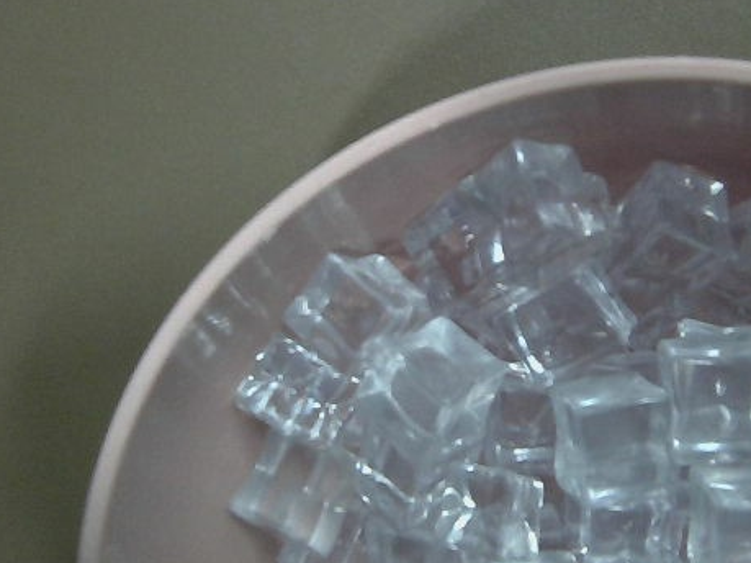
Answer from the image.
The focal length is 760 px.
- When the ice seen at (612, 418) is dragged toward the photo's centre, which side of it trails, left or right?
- right
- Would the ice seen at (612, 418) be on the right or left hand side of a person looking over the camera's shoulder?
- right
